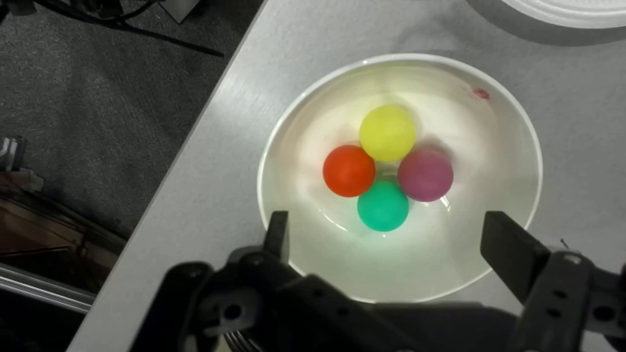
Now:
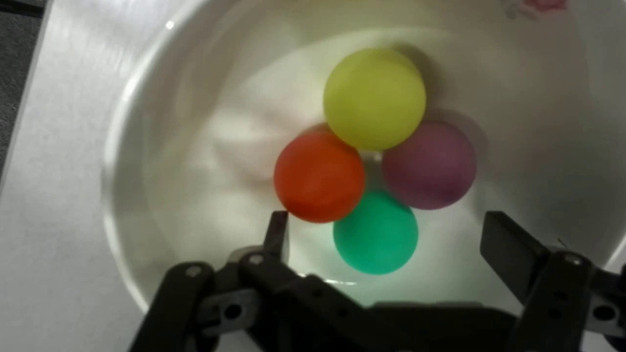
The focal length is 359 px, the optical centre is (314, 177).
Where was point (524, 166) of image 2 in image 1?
[483, 180]
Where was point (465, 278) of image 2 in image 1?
[442, 247]
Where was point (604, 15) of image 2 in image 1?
[501, 104]
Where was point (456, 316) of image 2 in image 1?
on the gripper
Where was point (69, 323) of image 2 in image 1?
[190, 248]
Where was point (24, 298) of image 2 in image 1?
[170, 226]
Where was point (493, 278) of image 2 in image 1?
[459, 248]
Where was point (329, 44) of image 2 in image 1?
[373, 98]
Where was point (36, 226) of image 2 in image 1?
[189, 182]
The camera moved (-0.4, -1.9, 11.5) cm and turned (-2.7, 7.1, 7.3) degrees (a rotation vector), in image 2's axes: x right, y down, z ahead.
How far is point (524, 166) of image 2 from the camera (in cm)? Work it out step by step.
Match in image 1: (483, 180)
Lens distortion: small
Corrected for the turn = (483, 180) rotated by (2.7, -7.1, -7.3) degrees = (430, 146)
Disparity in x = 430 - 524 = -94 px
Pixels from centre = 430 - 314 = 116 px
Depth = (focal length · move right - pixels from centre · move ahead) / disparity = (359 · (-0.4) - 116 · 11.5) / (-94) = (-143.6 - 1334) / (-94) = -1477.6 / (-94) = 15.7 cm
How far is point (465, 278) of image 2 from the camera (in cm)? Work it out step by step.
Match in image 1: (442, 247)
Lens distortion: small
Corrected for the turn = (442, 247) rotated by (2.7, -7.1, -7.3) degrees = (400, 214)
Disparity in x = 400 - 465 = -65 px
Pixels from centre = 400 - 314 = 86 px
Depth = (focal length · move right - pixels from centre · move ahead) / disparity = (359 · (-0.4) - 86 · 11.5) / (-65) = (-143.6 - 989) / (-65) = -1132.6 / (-65) = 17.4 cm
